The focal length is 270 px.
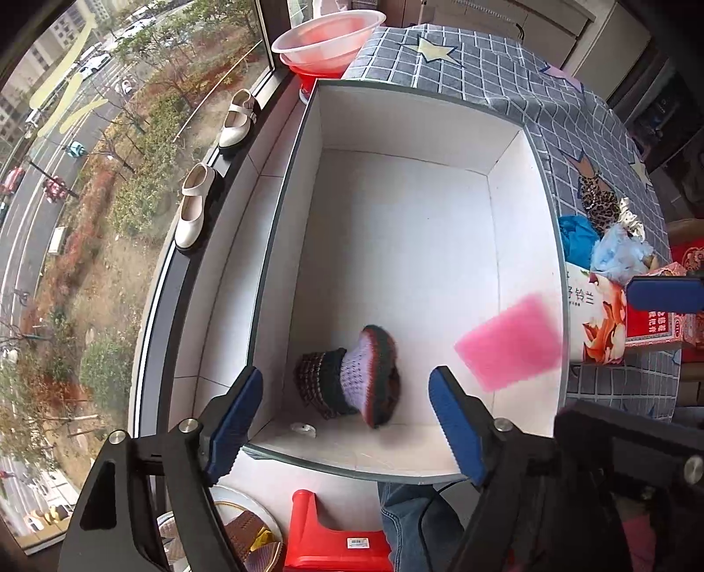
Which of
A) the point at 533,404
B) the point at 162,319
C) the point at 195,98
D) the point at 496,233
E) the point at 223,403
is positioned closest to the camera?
the point at 223,403

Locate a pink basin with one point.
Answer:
(331, 38)

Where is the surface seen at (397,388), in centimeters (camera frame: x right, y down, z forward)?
(4.5, 7.6, 22.2)

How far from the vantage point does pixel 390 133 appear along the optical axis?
0.774 feet

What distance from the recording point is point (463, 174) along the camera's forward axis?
10.46 inches

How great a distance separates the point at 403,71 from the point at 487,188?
0.247 metres

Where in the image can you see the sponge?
(511, 346)

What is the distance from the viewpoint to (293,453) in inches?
5.09

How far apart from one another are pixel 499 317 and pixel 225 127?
2.876ft

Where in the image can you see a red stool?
[335, 540]

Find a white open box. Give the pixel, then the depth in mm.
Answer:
(280, 210), 152 mm

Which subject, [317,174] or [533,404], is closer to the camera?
[533,404]

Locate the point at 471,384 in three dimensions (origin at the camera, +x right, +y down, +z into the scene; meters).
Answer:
(0.116, 0.078, 0.221)

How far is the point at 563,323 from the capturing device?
14.1 centimetres

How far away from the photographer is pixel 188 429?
6.5 cm

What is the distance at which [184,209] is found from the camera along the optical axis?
594 mm

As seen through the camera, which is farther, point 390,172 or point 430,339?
point 390,172

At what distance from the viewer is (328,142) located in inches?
10.23

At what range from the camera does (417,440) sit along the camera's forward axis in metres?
0.185

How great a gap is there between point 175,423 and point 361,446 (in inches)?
29.01

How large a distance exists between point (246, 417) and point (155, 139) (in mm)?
2659
